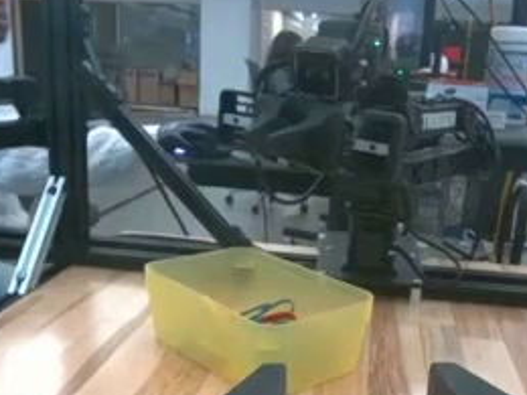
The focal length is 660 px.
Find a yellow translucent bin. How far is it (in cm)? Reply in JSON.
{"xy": [234, 272], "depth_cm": 67.4}
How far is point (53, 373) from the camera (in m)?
0.532
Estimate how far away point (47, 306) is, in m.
0.665
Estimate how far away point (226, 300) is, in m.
0.665
